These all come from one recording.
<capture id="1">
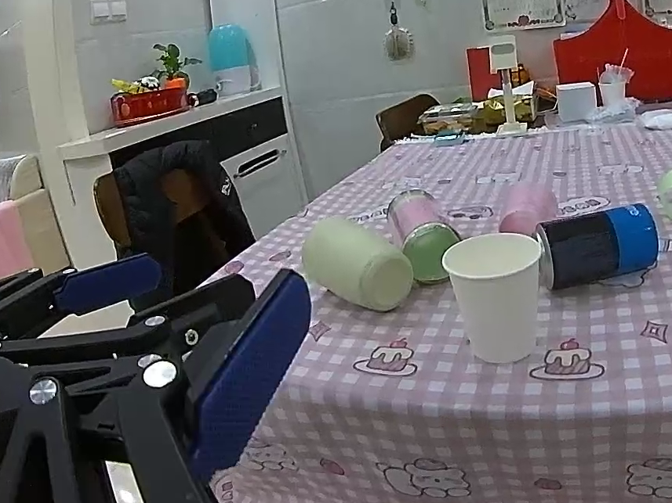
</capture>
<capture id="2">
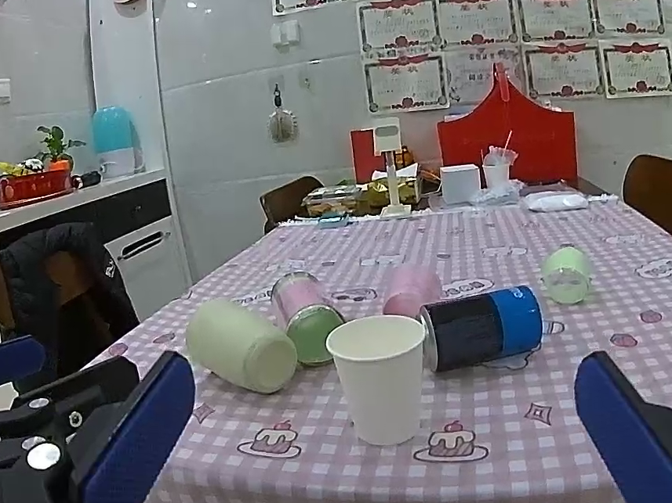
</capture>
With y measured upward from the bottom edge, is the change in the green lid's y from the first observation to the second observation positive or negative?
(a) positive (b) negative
(b) negative
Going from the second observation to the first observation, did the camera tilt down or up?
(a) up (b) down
(b) down
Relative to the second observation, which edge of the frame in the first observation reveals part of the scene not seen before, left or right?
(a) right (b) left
(b) left
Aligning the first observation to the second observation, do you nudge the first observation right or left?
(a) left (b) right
(a) left
